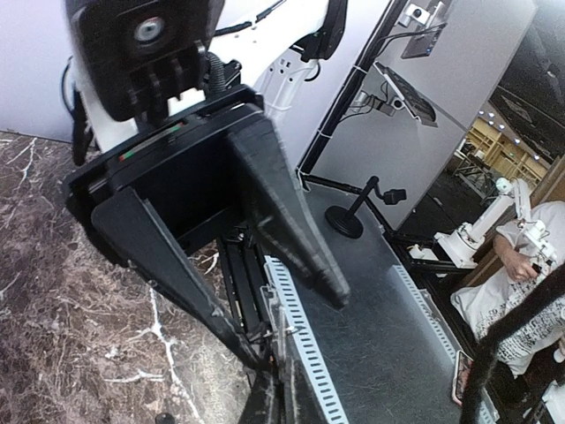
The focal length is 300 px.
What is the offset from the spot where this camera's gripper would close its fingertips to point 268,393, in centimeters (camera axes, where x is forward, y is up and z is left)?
(-2.0, 0.5, 0.4)

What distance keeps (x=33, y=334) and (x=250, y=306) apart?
31.3cm

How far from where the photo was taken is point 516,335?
2.125ft

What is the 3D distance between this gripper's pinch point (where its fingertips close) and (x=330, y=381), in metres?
0.365

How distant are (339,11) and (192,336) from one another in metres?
0.454

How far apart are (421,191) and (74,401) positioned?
1517mm

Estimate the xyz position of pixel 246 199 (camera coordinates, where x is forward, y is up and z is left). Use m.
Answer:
(0.136, 0.006, 0.013)

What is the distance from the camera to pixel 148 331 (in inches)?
13.48

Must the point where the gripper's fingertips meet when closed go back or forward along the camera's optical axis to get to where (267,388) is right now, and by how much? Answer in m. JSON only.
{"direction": "back", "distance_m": 0.018}

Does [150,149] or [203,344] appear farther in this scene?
[203,344]

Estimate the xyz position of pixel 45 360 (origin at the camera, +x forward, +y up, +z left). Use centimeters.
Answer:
(24.3, -16.5, 25.8)

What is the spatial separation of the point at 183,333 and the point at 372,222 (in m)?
0.672

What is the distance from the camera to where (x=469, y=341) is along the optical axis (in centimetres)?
62.0

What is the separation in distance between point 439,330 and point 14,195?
899 mm

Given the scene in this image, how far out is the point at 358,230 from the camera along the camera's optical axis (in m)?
0.767

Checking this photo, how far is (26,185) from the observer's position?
40.6 cm

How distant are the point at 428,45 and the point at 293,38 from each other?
389 millimetres

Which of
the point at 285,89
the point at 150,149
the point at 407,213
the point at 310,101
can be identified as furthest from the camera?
the point at 407,213

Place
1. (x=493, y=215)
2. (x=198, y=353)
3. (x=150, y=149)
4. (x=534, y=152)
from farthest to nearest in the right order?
(x=534, y=152), (x=493, y=215), (x=198, y=353), (x=150, y=149)

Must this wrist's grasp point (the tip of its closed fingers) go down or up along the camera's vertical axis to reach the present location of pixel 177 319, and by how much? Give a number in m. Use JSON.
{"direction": "down", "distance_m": 0.088}

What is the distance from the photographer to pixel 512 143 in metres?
5.015

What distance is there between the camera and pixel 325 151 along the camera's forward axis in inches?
38.11

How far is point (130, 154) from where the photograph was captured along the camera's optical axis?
0.115m

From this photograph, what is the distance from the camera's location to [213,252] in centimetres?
50.5

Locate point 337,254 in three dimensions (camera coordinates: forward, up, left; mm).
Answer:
(659, -91, -138)

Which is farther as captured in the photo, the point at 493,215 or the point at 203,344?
the point at 493,215
